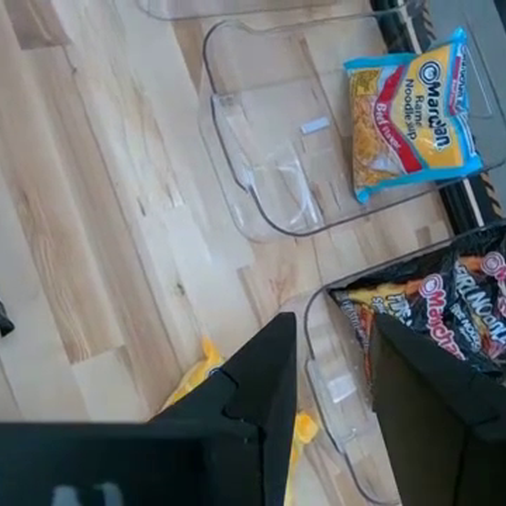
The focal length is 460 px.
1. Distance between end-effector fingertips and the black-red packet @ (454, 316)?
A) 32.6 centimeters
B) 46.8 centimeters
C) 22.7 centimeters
A
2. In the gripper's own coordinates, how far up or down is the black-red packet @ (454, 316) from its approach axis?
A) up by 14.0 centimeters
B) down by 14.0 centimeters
B
